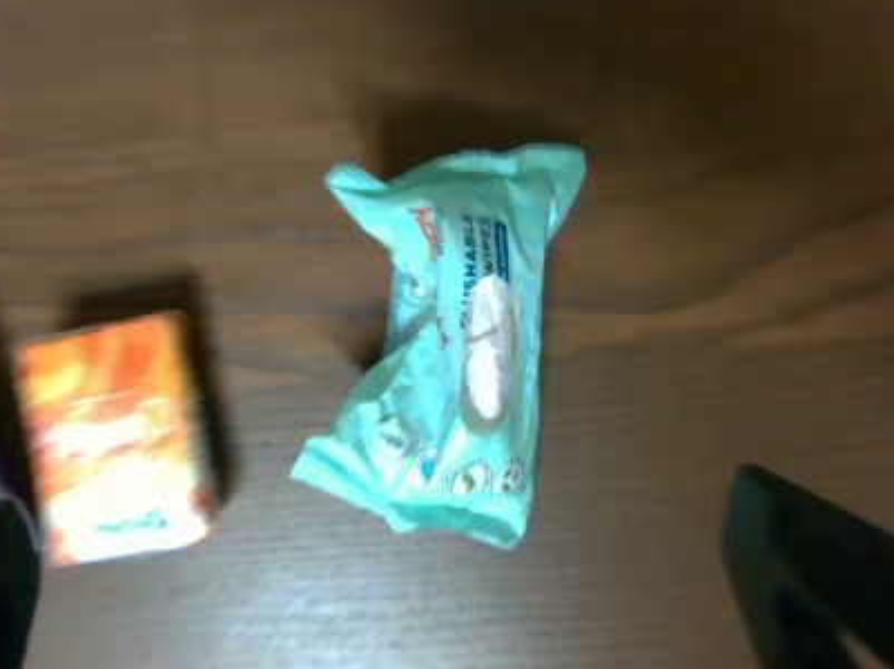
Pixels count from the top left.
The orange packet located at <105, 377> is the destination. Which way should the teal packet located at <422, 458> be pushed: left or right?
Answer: Left.
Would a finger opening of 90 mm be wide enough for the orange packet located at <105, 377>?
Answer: Yes.
